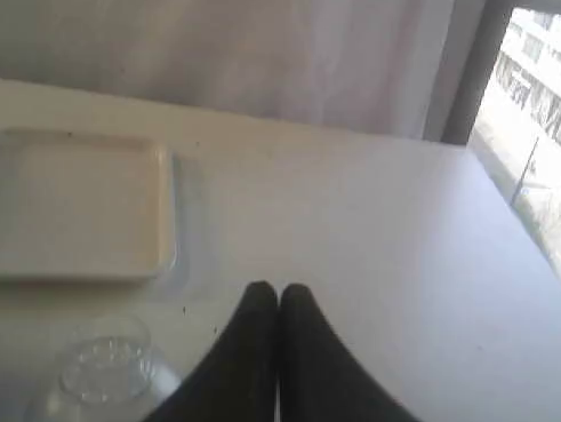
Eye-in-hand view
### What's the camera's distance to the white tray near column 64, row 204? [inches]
I'd say 19.6 in.

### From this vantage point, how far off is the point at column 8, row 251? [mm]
The depth is 430 mm.

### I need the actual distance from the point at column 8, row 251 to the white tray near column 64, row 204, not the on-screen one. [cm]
Just about 8.0 cm.

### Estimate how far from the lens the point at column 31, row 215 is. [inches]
I'd estimate 18.7 in.

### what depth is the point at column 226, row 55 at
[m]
Close to 0.742 m.

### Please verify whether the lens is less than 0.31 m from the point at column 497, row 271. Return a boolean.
false

